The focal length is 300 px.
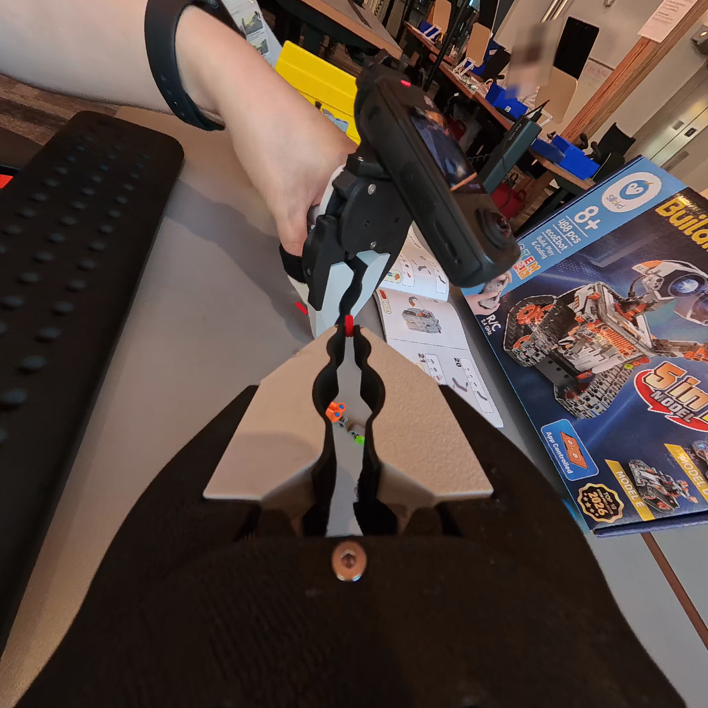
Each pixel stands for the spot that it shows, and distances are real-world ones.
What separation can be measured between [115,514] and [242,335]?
0.479ft

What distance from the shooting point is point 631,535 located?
31.2 centimetres

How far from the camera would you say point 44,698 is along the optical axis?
4.0 centimetres

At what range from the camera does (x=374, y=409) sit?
0.345 ft

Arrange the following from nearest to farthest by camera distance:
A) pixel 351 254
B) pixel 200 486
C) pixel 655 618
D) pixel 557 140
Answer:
pixel 200 486, pixel 351 254, pixel 655 618, pixel 557 140

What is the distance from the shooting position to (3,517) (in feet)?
0.437

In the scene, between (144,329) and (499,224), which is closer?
(499,224)

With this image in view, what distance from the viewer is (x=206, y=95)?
0.189 m

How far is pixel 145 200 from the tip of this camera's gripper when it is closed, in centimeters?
26.5

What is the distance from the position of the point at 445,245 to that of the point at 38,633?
0.253m

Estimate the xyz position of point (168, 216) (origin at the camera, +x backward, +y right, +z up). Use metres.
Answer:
(-0.303, -0.189, 0.140)

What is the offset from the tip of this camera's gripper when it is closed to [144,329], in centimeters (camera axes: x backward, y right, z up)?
(-7.4, -15.9, 0.6)

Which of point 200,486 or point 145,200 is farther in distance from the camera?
point 145,200

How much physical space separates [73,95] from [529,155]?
2.507m

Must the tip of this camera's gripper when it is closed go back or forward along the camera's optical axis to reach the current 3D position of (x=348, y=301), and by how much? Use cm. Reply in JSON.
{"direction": "forward", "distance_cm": 10.1}

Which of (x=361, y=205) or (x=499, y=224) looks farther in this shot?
(x=361, y=205)

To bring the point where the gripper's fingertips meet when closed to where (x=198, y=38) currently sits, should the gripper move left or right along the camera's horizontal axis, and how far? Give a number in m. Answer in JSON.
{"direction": "left", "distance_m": 0.090}

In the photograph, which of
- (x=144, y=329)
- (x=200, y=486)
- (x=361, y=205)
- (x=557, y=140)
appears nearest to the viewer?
(x=200, y=486)

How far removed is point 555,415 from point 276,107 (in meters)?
0.349

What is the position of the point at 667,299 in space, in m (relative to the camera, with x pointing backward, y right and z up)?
(-0.269, 0.284, 0.050)

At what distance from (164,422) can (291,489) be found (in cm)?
17.3

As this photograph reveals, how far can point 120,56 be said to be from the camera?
0.198m

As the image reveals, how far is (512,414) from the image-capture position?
345 millimetres

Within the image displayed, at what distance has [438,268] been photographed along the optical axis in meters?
0.428

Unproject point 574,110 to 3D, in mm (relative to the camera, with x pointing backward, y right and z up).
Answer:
(-4849, 3597, 3970)

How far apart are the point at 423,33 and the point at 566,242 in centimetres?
502.8

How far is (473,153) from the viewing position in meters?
3.101
